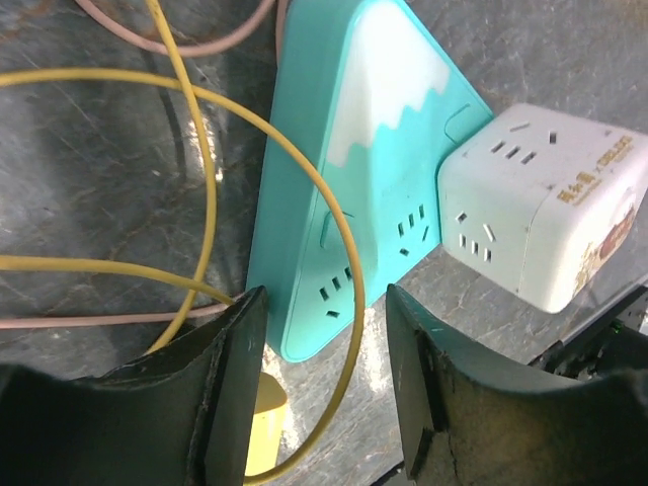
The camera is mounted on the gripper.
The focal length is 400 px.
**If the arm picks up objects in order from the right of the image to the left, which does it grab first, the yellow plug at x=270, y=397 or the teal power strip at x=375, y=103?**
the teal power strip

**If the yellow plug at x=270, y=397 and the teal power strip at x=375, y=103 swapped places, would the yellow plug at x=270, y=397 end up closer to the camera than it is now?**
yes

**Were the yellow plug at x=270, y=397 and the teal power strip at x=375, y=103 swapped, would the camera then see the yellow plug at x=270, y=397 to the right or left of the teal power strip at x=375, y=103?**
right

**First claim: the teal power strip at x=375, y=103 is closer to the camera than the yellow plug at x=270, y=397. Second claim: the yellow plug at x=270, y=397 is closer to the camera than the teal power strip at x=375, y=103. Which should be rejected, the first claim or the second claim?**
the second claim

